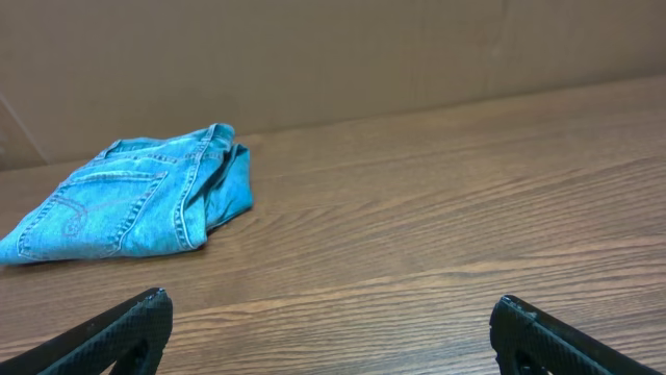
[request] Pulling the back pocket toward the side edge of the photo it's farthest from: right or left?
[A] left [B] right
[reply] B
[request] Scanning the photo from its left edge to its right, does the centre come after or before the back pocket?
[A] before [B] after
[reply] B
